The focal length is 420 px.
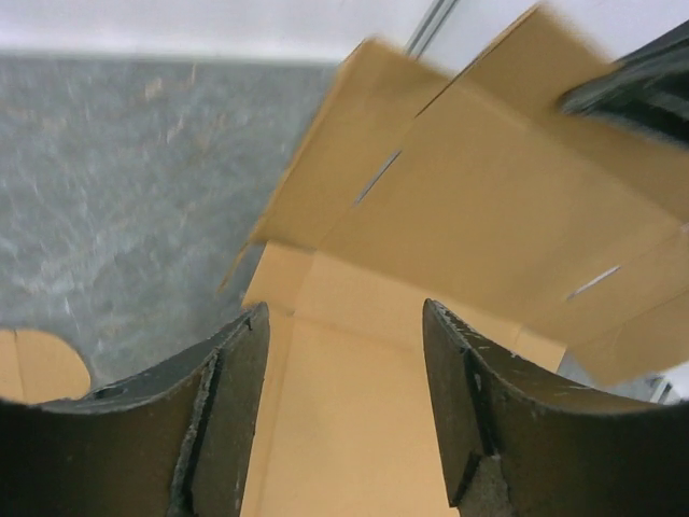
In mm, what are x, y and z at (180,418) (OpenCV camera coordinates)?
(-29, 27, 72)

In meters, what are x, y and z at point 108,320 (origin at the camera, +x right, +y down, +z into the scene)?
(-0.196, 0.049, 0.338)

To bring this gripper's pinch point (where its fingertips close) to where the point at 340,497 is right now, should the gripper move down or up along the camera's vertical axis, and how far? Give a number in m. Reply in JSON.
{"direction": "down", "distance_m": 0.172}

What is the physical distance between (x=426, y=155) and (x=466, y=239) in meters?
0.102

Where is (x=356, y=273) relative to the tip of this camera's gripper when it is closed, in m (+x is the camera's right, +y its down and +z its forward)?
(0.007, -0.007, 0.236)

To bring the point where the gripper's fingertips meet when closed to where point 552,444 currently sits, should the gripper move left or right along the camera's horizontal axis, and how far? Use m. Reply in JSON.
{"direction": "right", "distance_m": 0.029}

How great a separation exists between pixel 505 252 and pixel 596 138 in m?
0.127

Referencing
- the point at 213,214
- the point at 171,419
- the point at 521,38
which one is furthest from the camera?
the point at 213,214

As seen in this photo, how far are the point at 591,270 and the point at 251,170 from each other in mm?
378

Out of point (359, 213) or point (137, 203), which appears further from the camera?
point (137, 203)

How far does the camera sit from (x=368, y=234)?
34.7 centimetres

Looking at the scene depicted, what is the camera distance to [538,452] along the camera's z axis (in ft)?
0.195

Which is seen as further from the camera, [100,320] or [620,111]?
[100,320]

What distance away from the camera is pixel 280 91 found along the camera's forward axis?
598 millimetres

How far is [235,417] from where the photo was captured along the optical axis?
4.11 inches

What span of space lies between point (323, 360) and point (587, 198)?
0.257m

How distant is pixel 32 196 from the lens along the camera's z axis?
36.1cm

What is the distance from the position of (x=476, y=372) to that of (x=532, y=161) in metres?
0.245

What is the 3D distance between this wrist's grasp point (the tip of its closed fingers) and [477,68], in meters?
0.171

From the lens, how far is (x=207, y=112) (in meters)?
0.509

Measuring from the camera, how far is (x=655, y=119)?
0.787 feet

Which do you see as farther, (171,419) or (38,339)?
(38,339)

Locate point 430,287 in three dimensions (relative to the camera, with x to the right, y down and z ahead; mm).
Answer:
(76, 27, 410)

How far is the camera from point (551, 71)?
0.234 meters

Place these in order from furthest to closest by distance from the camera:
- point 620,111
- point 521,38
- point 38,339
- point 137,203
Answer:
point 137,203 → point 38,339 → point 620,111 → point 521,38

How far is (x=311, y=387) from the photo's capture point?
1.208ft

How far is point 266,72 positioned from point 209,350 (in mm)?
589
